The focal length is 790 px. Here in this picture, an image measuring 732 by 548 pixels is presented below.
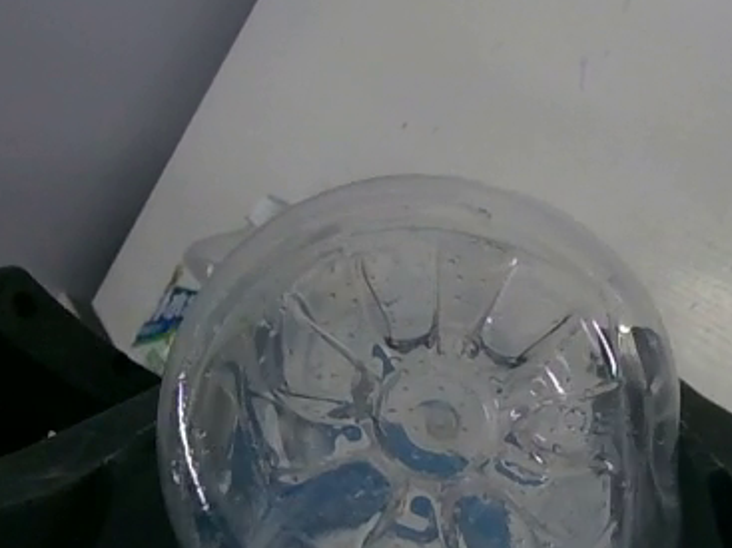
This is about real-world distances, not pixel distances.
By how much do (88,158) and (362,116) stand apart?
0.31 m

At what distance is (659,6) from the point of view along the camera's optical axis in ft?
1.16

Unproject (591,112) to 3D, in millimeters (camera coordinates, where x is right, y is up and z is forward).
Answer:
(109, 78, 367)

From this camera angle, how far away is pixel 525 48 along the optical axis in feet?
1.35

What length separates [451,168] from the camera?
42.9cm

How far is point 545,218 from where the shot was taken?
1.163 ft

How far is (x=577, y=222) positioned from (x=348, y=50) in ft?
0.83

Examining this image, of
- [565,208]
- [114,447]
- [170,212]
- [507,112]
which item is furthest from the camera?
[170,212]

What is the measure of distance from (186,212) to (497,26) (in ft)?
1.01

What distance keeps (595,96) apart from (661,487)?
30.4 centimetres

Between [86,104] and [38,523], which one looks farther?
[86,104]

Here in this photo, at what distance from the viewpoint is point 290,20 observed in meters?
0.61

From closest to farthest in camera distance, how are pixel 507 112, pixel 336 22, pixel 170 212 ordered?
pixel 507 112, pixel 336 22, pixel 170 212

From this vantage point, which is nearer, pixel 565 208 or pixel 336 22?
pixel 565 208

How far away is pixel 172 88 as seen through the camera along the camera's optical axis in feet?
2.35

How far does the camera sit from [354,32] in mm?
540

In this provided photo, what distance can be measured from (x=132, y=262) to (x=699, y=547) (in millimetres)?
642

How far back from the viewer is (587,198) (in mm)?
354

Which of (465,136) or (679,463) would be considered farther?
(465,136)

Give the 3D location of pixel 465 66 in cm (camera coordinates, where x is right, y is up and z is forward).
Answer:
(5.8, 12.0, 44.5)

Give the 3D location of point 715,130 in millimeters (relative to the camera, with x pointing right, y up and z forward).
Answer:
(148, 61, 315)

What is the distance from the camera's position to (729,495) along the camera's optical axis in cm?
7.1

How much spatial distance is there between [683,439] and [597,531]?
2.3 centimetres
